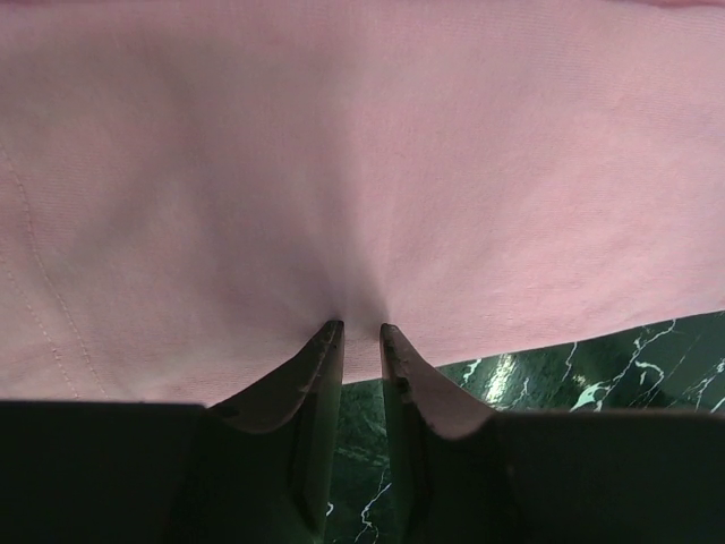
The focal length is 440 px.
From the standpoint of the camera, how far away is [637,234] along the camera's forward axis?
0.541 feet

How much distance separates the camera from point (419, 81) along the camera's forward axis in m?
0.114

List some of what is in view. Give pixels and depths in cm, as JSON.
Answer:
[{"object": "pink cloth", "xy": [340, 146], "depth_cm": 11.8}]

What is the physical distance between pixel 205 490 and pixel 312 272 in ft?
0.327

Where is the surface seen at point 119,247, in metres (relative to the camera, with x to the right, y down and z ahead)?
(-0.066, -0.008, 0.119)

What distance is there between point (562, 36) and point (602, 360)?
6.31 inches

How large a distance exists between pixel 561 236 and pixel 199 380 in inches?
5.36

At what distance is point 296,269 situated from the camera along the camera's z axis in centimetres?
13.7

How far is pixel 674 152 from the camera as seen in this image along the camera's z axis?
148 millimetres

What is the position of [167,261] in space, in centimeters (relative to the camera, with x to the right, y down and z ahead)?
(-5.6, -0.4, 12.5)

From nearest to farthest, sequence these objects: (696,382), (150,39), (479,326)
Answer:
(150,39) → (479,326) → (696,382)

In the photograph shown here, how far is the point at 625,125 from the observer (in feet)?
0.455

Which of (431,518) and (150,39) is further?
(150,39)

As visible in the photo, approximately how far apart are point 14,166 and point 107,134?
23mm

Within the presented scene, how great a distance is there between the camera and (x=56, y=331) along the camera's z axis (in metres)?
0.127

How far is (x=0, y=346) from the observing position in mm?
124

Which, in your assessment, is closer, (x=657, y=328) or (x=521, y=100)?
(x=521, y=100)

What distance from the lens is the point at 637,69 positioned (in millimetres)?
129
